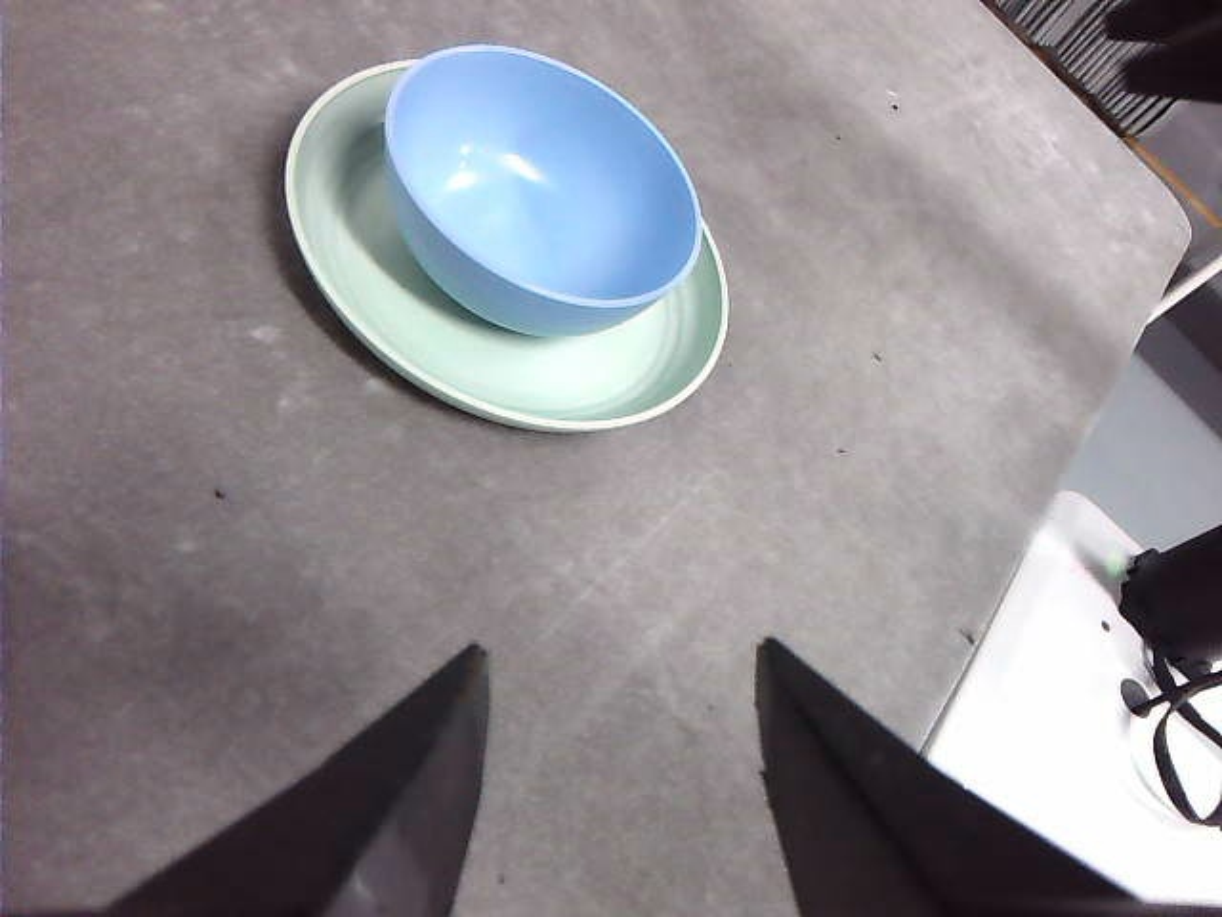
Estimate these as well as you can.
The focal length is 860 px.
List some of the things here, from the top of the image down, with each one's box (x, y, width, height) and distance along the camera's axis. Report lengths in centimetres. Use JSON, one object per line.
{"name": "blue bowl", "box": [384, 46, 317, 290], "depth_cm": 41.6}
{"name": "light green plate", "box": [284, 61, 445, 371], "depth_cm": 35.7}

